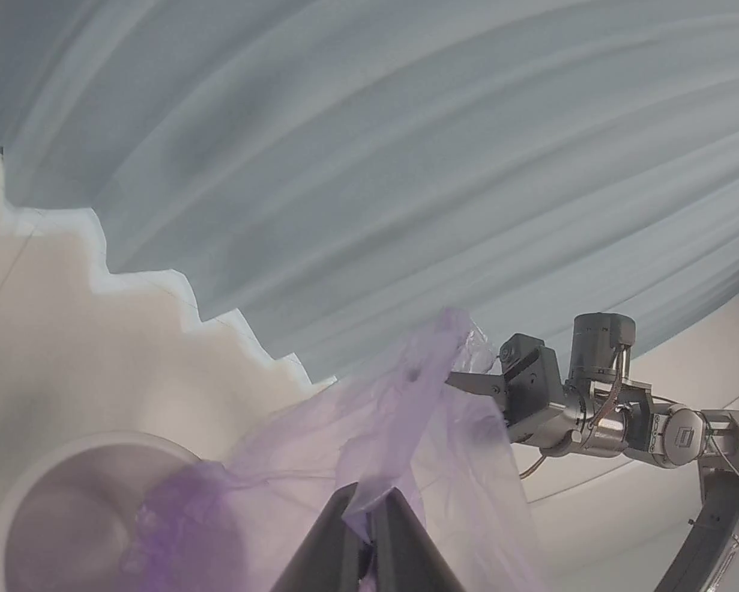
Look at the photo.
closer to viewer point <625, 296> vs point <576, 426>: point <576, 426>
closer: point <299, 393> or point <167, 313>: point <167, 313>
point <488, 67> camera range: 39.3 cm
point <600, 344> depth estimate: 20.3 cm
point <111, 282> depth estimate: 44.9 cm
